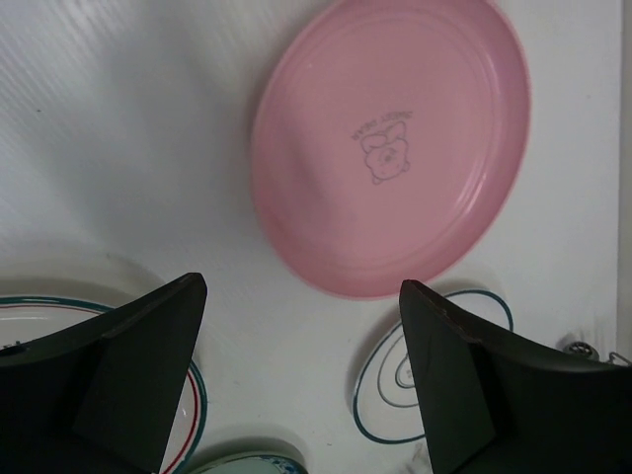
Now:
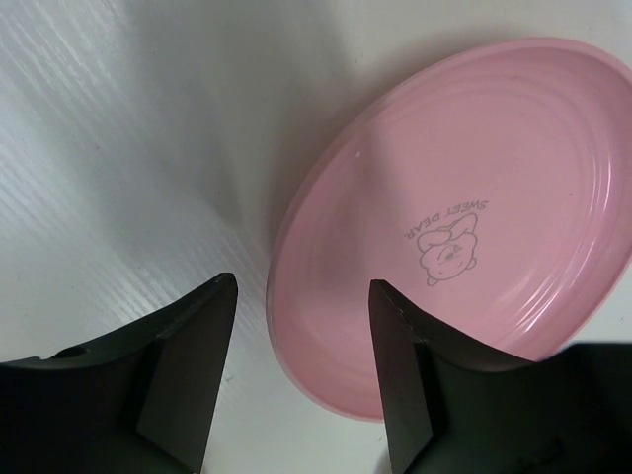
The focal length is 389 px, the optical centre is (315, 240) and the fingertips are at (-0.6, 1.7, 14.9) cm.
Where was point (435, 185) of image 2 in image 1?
[370, 95]
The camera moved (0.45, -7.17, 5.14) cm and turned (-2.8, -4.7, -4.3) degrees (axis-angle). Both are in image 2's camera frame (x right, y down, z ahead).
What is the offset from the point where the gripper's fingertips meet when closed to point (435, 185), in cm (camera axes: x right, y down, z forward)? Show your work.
Match in image 1: (370, 95)
Lens distortion: small
Corrected for the turn = (370, 95) rotated by (2.8, 4.7, 4.3) degrees = (416, 76)
Shift in y = 76 - 185 = -109 px
Pixels from centre = 76 - 240 = -164 px
Depth = (focal length * move down - pixels from centre * move ahead) / shift = (389 * (-7.17) - (-164) * 5.14) / (-109) = (-2789.13 - (-842.96)) / (-109) = -1946.17 / (-109) = 17.9 cm
Right of the camera = (x - centre x) * depth / focal length = (435 - 315) * 17.9 / 389 = 5.5 cm
Down from the camera = (y - centre y) * depth / focal length = (185 - 240) * 17.9 / 389 = -2.5 cm
Offset = (right, down, depth) - fingertips = (5.5, -2.5, 17.9) - (-0.6, 1.7, 14.9) = (6.1, -4.2, 3.0) cm
Would closing now pinch that exact spot? no
